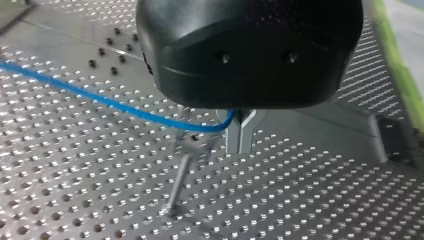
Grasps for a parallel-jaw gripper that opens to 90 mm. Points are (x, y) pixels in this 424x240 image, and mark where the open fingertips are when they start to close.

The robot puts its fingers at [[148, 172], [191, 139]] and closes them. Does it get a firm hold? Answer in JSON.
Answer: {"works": true}

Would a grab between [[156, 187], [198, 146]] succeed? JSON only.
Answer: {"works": true}

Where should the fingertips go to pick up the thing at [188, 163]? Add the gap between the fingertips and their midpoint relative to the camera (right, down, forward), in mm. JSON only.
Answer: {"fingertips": [[151, 158], [212, 175]], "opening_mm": 57, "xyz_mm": [-29, 36, 274]}

